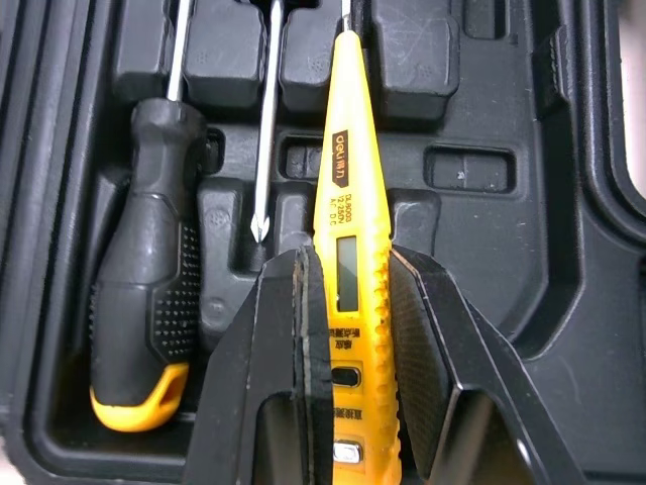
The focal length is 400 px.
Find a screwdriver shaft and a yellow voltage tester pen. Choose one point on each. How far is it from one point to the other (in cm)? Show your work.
Screwdriver shaft: at (270, 98), depth ≈ 11.2 cm
Yellow voltage tester pen: at (350, 212), depth ≈ 9.6 cm
Difference across the image ≈ 4.0 cm
Depth difference = 11.2 - 9.6 = 1.6 cm
Straight-line distance = √(difference across the image² + depth difference²) = √(4.0² + 1.6²) = 4.3 cm
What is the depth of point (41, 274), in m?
0.095
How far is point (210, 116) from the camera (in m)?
0.117
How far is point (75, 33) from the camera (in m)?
0.106
